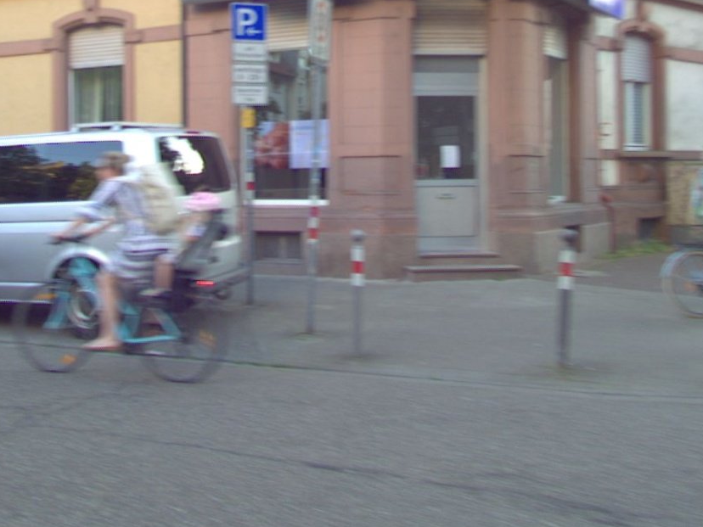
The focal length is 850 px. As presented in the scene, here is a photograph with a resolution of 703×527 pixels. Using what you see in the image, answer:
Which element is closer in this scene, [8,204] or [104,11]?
[8,204]

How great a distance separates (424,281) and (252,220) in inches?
221

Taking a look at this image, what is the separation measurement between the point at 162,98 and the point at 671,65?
9.40 m

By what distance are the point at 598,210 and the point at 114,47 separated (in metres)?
8.10

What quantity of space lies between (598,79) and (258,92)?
708 centimetres

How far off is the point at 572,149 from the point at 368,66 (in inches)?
162

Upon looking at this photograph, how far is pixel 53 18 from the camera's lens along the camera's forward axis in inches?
516

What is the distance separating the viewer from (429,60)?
1179 centimetres

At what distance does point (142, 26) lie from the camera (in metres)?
12.6

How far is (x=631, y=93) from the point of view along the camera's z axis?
51.5ft

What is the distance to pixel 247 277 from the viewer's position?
6.03m

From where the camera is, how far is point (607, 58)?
14.7m

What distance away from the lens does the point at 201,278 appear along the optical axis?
5986 mm

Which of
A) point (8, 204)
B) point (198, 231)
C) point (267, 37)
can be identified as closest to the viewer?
point (198, 231)

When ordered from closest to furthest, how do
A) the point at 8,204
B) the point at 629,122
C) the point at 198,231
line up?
1. the point at 198,231
2. the point at 8,204
3. the point at 629,122

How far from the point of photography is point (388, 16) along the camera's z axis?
1123 cm

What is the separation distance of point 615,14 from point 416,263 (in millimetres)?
5351

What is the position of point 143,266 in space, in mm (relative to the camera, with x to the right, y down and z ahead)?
(-1527, 25, 6123)

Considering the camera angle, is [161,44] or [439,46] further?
[161,44]

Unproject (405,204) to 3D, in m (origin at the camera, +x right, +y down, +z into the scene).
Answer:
(0.70, -0.76, 11.48)

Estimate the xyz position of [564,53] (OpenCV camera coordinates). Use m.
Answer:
(3.27, -3.18, 13.45)

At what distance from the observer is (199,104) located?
40.0 ft
